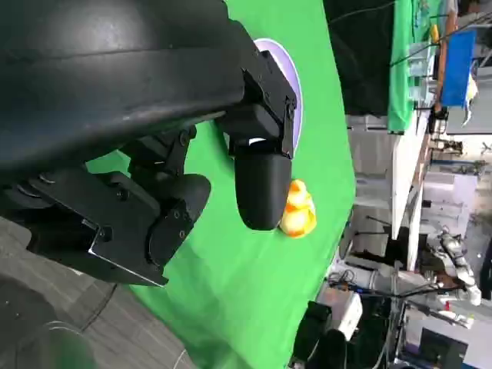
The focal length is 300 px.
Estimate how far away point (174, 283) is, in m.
0.339
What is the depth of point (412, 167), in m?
1.577
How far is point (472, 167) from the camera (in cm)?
502.1
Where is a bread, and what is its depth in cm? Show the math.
Position in the image: (297, 209)
Edges: (294, 238), (307, 189)
Size in pixels = √((307 − 294)² + (238 − 189)²) = 51 px
Actual size ≈ 8.9 cm
Depth = focal length × actual size ÷ size in pixels = 300 × 8.9 ÷ 51 = 52.4 cm
